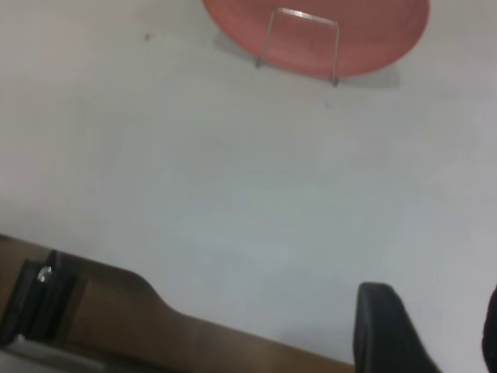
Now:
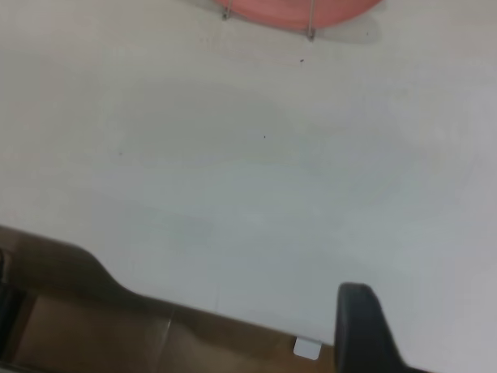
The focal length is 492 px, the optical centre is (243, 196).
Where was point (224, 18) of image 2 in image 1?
[257, 66]
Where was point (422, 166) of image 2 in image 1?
[431, 205]
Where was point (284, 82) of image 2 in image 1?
[310, 126]
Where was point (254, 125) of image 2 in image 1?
[282, 166]
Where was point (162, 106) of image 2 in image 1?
[202, 149]
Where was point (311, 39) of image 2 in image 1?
[335, 85]
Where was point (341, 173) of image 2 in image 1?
[358, 210]
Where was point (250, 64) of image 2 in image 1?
[280, 109]
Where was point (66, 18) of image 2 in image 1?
[119, 68]
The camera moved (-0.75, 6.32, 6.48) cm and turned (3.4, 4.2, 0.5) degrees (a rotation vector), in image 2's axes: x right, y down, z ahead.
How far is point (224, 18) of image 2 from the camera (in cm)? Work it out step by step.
Match in image 1: (257, 66)
Lens distortion: small
Without the rotation = (257, 66) rotated by (-3.4, -4.2, -0.5) degrees = (220, 97)
Parallax in y = 97 - 18 = 79 px
Pixels from centre = 97 - 196 = -99 px
Depth = (focal length * move down - pixels from centre * move ahead) / parallax = (492 * 6.32 - (-99) * 6.48) / 79 = (3109.44 - (-641.52)) / 79 = 3750.96 / 79 = 47.5 cm
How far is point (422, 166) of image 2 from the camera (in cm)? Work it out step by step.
Match in image 1: (431, 205)
Lens distortion: small
Without the rotation = (431, 205) rotated by (-3.4, -4.2, -0.5) degrees = (391, 232)
Parallax in y = 232 - 166 = 66 px
Pixels from centre = 232 - 196 = 36 px
Depth = (focal length * move down - pixels from centre * move ahead) / parallax = (492 * 6.32 - 36 * 6.48) / 66 = (3109.44 - 233.28) / 66 = 2876.16 / 66 = 43.6 cm
